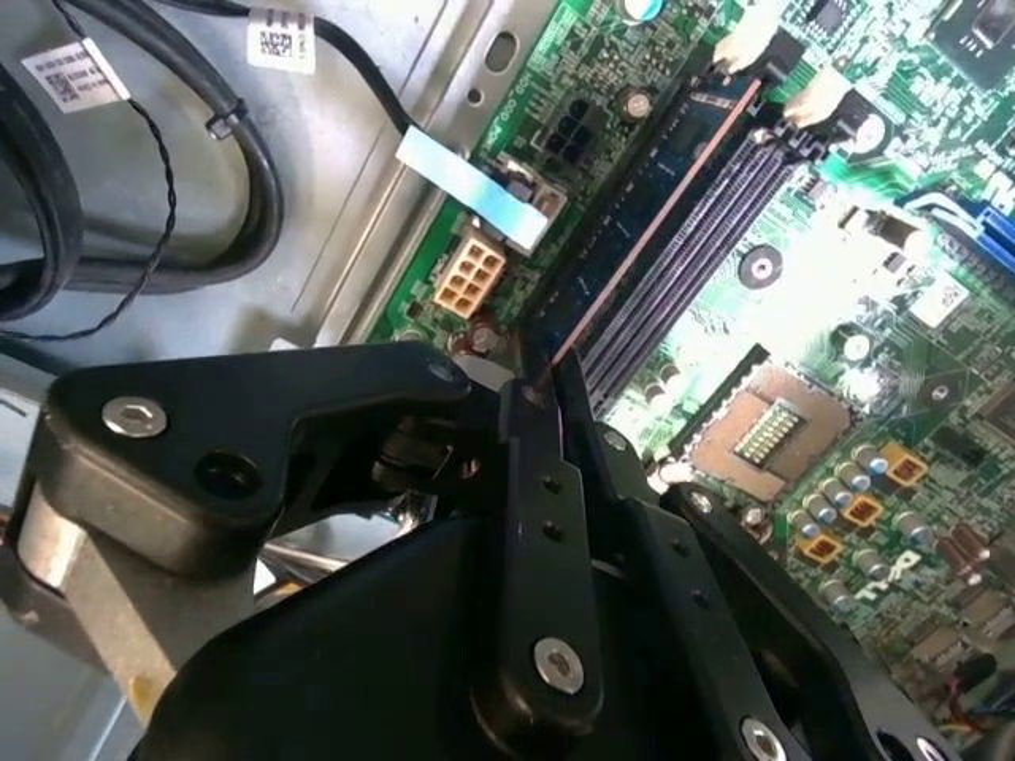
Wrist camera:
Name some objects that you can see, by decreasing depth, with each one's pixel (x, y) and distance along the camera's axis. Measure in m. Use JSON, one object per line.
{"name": "green motherboard", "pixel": [844, 378], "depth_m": 0.183}
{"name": "black cable", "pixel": [259, 233], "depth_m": 0.161}
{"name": "black cable", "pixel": [157, 254], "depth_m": 0.144}
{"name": "black cable", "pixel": [329, 32], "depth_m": 0.138}
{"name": "black cable", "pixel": [29, 148], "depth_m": 0.124}

